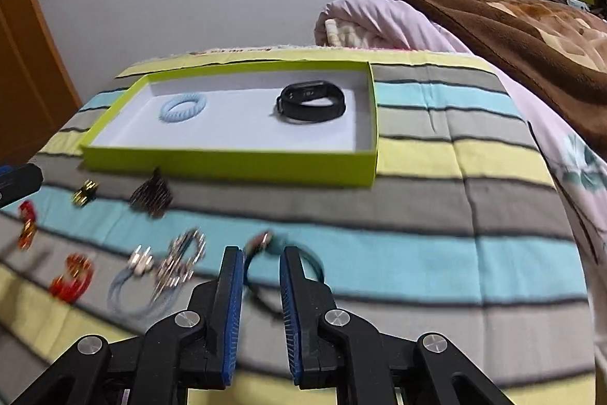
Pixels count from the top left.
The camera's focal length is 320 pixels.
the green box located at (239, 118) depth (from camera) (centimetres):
31.8
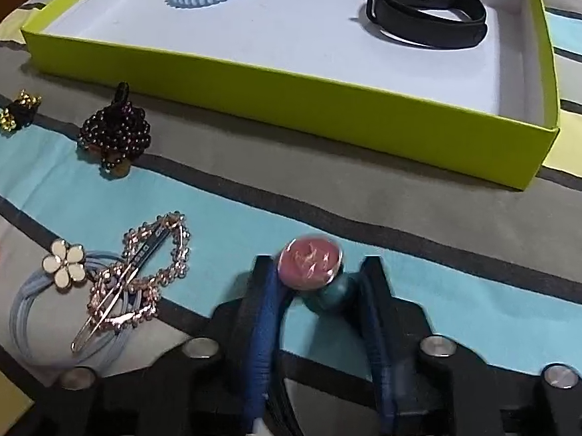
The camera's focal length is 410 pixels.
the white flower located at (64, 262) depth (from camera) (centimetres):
12.0
